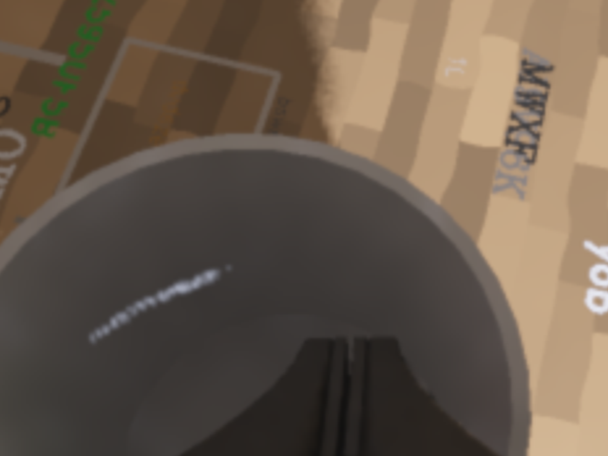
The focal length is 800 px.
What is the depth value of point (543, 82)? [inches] 9.9 in
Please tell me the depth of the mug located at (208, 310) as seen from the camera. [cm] 20.5 cm
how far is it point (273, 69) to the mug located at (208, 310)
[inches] 3.6 in
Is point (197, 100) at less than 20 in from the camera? Yes
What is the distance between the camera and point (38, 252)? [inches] 5.5 in
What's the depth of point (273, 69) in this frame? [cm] 26.0 cm
